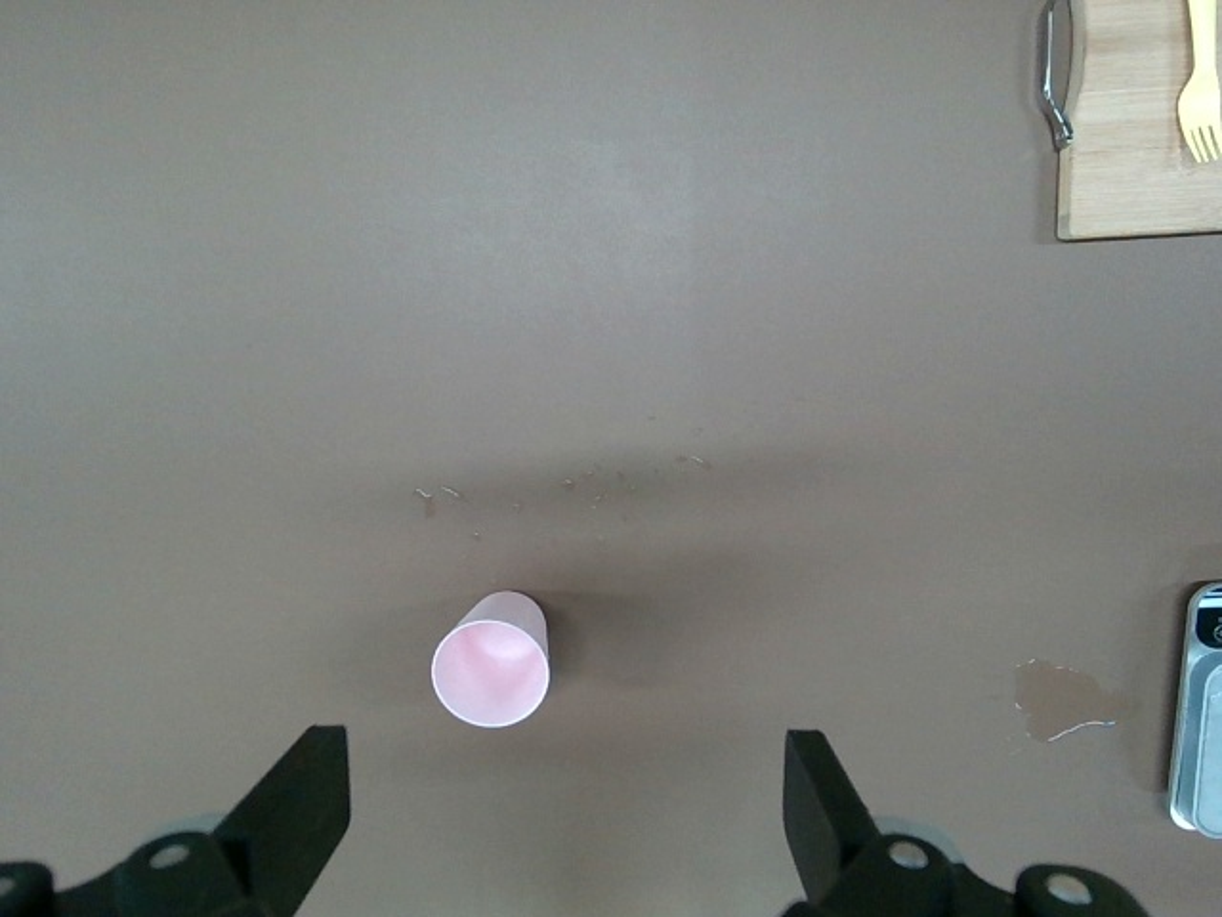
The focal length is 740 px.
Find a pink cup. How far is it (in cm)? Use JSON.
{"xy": [489, 663], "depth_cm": 54.0}
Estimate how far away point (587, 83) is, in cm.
49.0
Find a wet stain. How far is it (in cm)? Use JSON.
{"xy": [1062, 702], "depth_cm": 57.4}
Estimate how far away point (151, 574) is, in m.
0.553
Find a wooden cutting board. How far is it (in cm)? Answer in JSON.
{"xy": [1131, 176], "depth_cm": 49.6}
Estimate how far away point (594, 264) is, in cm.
51.2
